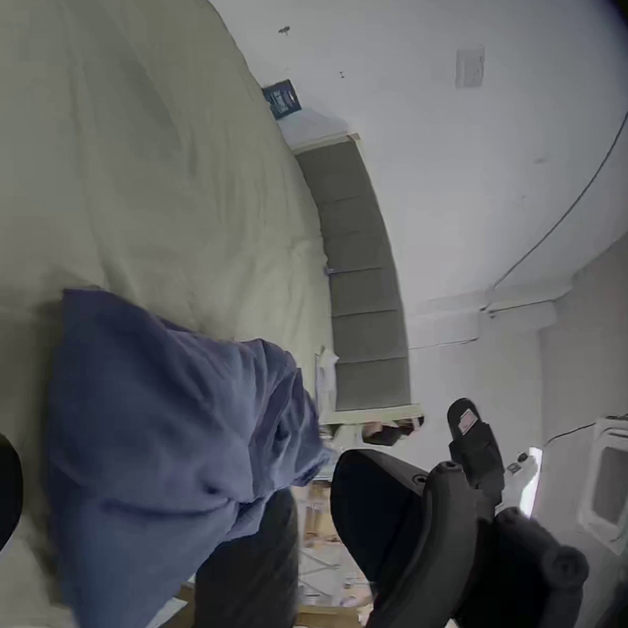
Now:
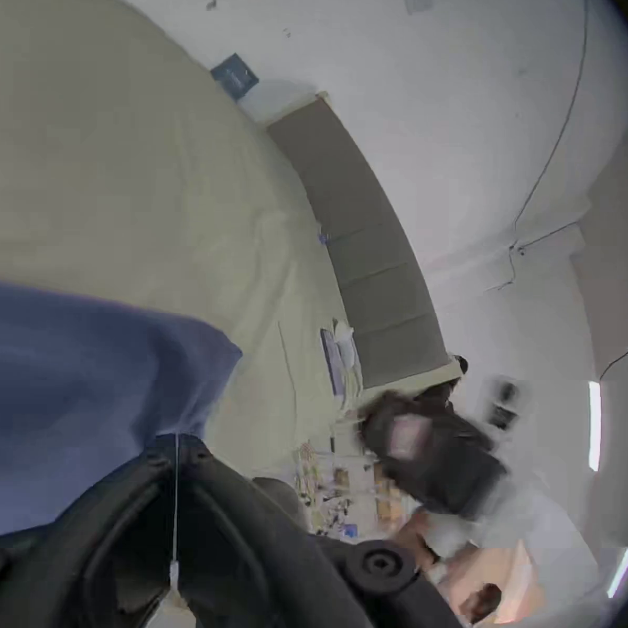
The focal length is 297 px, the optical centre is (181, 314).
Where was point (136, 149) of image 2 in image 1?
[235, 169]
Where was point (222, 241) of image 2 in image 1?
[273, 266]
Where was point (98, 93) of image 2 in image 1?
[213, 103]
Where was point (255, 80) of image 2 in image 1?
[297, 108]
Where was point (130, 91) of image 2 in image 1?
[228, 107]
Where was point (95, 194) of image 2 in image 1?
[218, 210]
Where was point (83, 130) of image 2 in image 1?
[209, 142]
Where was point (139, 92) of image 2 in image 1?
[232, 108]
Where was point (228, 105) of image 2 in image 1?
[273, 127]
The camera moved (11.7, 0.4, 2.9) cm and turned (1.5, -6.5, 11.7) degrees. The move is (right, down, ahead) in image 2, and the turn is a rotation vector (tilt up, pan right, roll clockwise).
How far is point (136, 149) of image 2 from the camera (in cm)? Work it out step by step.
Same point in image 1: (235, 169)
Lens distortion: too large to triangulate
Estimated depth ≈ 30.0 cm
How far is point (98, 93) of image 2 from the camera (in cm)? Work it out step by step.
Same point in image 1: (213, 103)
Lens distortion: too large to triangulate
Estimated depth ≈ 27.4 cm
